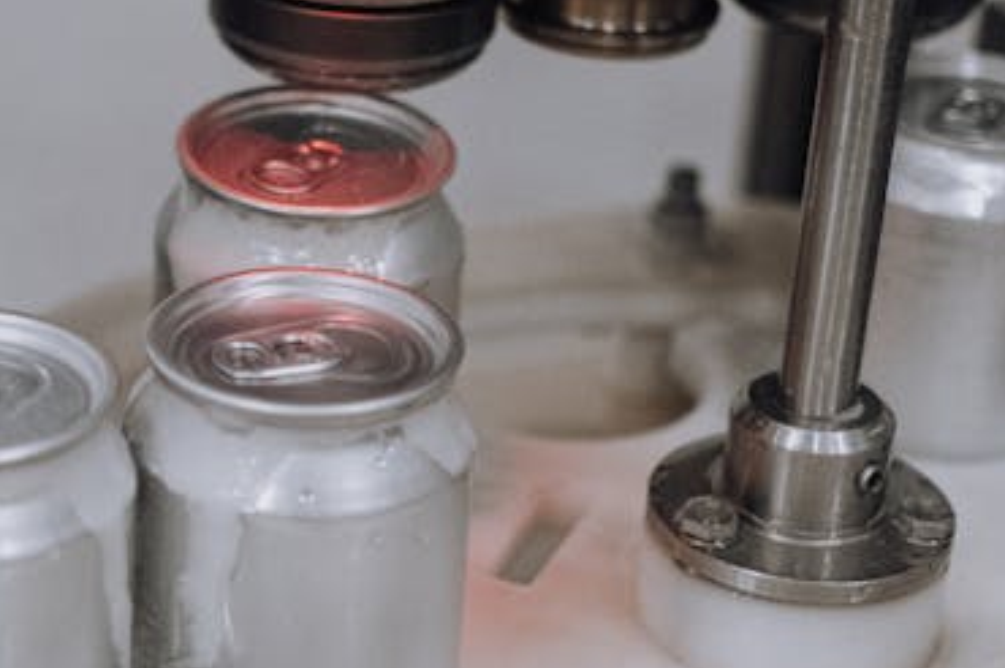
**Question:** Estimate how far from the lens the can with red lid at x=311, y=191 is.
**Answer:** The can with red lid at x=311, y=191 sits about 0.87 m away.

